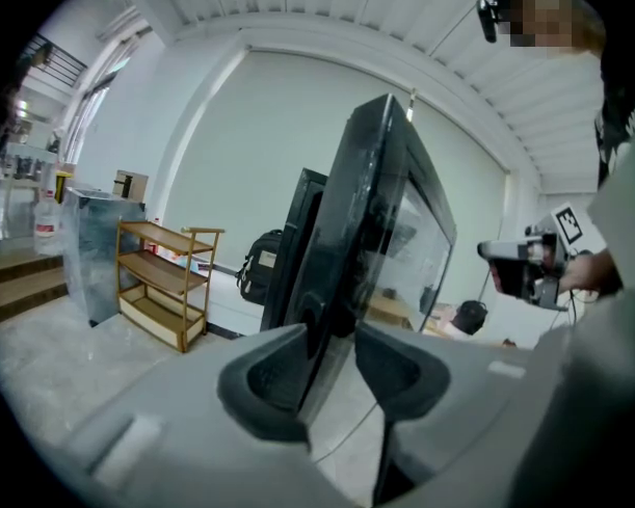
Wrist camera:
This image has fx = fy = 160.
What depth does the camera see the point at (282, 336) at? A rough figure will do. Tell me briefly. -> The distance between the lens and the point at (282, 336) is 7 cm.
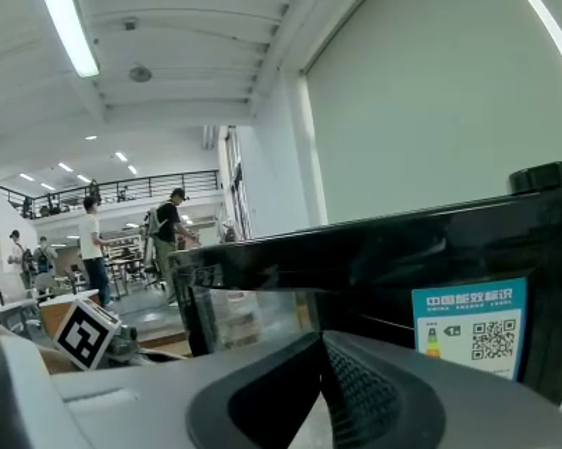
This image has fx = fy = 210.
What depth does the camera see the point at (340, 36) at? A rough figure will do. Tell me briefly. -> The distance between the lens and the point at (340, 36) is 148 cm.
